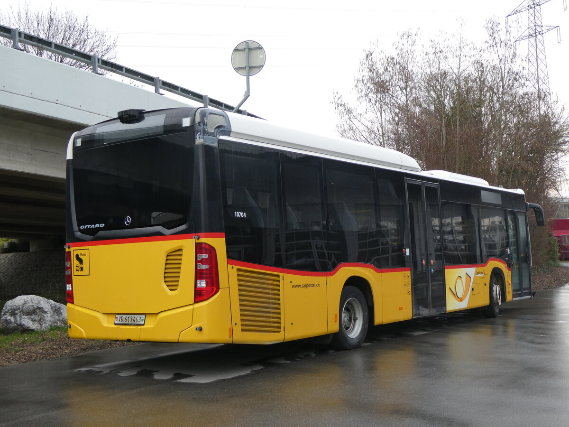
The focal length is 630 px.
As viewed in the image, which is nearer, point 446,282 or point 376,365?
point 376,365

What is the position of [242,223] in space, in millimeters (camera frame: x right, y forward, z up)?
(-518, 7734, -120)

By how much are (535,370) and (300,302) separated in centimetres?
304

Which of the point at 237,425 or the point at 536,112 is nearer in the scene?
the point at 237,425

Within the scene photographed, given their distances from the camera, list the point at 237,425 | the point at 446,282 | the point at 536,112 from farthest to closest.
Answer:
the point at 536,112 → the point at 446,282 → the point at 237,425

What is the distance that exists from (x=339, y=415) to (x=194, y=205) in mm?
2988

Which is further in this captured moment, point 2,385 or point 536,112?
point 536,112

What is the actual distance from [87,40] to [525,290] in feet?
108

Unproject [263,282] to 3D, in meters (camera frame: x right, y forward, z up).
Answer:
(-0.26, 7.93, -0.87)

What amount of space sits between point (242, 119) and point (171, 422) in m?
3.97

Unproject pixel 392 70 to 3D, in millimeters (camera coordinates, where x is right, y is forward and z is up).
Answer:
(4606, 26656, 6077)

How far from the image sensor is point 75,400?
21.9 feet

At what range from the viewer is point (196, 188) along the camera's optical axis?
7.35m

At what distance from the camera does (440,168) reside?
2442 centimetres

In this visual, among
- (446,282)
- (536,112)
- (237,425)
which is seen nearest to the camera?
(237,425)

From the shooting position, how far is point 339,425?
17.7ft

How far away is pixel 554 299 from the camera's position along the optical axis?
1873 cm

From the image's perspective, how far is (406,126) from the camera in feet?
84.1

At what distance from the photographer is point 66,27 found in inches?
1528

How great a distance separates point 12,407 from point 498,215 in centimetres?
1168

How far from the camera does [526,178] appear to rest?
26906 mm

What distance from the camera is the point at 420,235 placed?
11.6m

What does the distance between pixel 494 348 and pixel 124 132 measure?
6223mm
